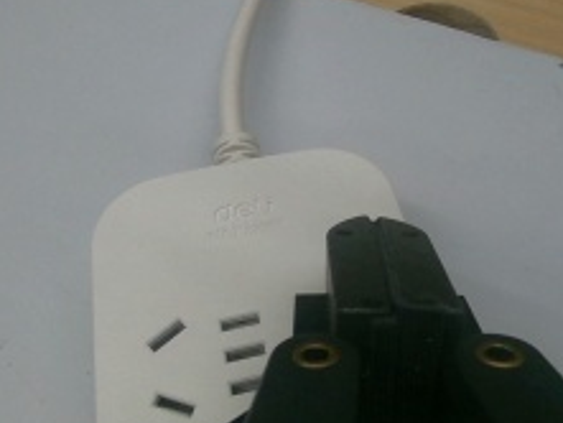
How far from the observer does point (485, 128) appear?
0.170 metres

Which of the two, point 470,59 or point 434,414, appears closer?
point 434,414

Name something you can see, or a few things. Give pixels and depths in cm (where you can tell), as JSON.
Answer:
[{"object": "round notch", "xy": [449, 16]}, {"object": "power strip", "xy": [192, 258], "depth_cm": 11.4}]

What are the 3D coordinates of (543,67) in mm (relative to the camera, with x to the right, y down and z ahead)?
(88, -48, 183)

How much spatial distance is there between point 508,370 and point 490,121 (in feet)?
0.399

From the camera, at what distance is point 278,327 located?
97mm

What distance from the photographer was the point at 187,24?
200mm

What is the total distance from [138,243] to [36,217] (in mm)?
58

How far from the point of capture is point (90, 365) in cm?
13.5

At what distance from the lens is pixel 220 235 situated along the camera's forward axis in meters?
0.117

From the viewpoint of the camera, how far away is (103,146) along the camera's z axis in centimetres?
17.2

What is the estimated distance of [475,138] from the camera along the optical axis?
0.168m

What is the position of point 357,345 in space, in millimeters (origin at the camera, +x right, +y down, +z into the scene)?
(10, 18, 74)

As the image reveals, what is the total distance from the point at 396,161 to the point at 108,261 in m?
0.089

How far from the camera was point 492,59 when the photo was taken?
18.5cm

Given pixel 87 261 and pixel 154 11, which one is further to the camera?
pixel 154 11

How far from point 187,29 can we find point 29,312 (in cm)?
11.0

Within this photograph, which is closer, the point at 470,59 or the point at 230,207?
the point at 230,207
